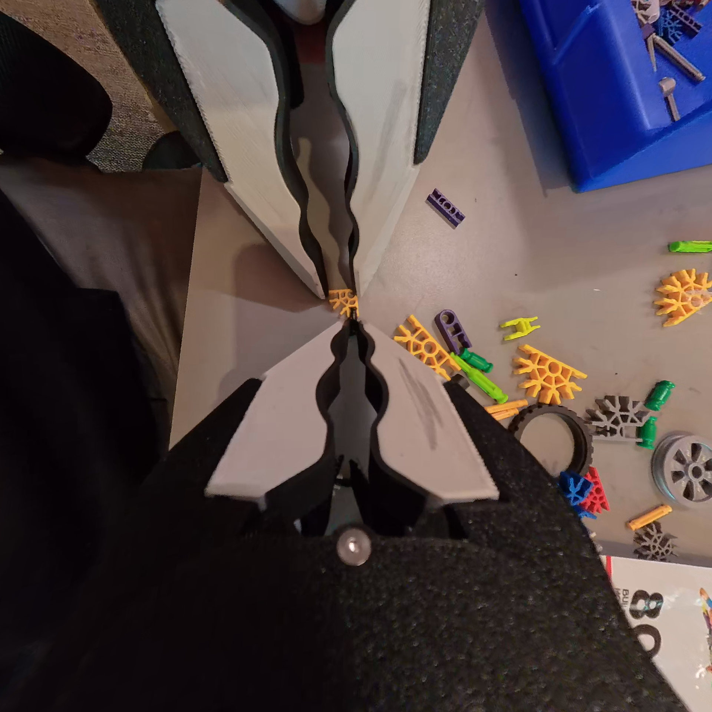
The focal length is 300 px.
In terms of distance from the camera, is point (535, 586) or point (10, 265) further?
point (10, 265)

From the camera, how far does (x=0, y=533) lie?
0.12m

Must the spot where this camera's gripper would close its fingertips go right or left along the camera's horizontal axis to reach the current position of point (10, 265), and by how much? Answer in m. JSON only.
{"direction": "left", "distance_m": 0.204}

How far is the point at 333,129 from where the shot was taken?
0.16 metres

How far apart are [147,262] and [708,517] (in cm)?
39.7

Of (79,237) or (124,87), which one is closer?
(79,237)

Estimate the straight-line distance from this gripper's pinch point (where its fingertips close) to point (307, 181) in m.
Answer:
0.08

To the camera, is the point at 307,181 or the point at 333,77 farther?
the point at 307,181

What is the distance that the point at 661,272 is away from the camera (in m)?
0.17

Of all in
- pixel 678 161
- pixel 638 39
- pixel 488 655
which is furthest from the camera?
pixel 678 161

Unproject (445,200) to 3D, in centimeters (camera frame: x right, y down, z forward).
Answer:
(4.8, -8.4, 16.1)

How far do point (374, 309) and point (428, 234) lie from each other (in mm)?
51

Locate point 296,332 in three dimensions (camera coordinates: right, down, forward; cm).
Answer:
(-3.0, -1.2, 15.2)

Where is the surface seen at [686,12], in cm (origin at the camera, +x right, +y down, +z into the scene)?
(20.5, -21.3, 18.5)

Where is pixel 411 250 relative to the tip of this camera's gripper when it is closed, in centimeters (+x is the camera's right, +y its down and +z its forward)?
(2.9, -4.2, 0.9)

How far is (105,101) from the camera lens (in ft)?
0.81

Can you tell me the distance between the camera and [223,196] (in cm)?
15.3

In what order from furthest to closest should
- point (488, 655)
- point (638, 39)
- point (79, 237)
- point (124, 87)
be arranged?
1. point (124, 87)
2. point (79, 237)
3. point (638, 39)
4. point (488, 655)

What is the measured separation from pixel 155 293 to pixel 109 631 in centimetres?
24.0

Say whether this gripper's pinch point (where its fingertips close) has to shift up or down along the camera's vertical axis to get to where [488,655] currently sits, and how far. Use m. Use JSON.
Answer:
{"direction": "down", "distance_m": 0.055}

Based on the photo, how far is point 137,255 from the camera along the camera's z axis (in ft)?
0.76

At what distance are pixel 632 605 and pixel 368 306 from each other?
195mm

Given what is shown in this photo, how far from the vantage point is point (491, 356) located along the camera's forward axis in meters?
0.16

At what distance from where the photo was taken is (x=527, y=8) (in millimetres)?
163

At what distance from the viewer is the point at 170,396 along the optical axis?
0.757 ft

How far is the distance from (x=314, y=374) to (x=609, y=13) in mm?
187

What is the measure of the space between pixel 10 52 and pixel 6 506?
0.33m
